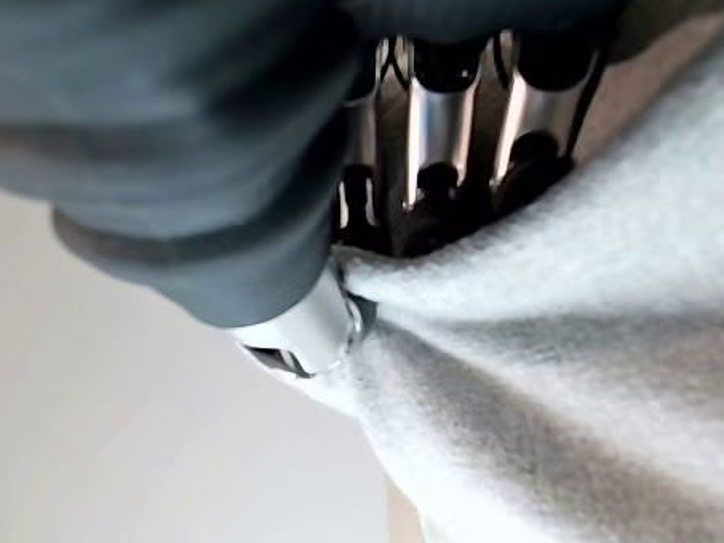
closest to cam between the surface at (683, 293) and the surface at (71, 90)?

the surface at (71, 90)

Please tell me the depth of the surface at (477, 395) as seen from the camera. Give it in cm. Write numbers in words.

nine centimetres

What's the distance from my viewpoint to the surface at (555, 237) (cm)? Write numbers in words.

nine centimetres

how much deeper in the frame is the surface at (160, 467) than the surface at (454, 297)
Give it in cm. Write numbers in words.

sixty-three centimetres

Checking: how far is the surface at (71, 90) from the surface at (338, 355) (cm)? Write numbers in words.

six centimetres

